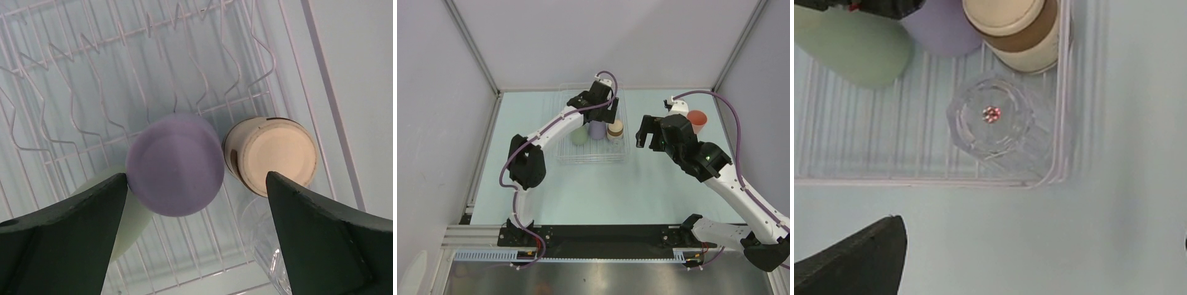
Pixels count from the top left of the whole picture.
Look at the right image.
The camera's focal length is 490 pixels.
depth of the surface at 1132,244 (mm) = 400
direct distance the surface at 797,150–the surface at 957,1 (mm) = 253
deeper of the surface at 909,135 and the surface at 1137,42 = surface at 909,135
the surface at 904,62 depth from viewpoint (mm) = 483
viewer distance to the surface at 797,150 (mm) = 549
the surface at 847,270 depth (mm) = 111
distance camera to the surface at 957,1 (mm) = 416
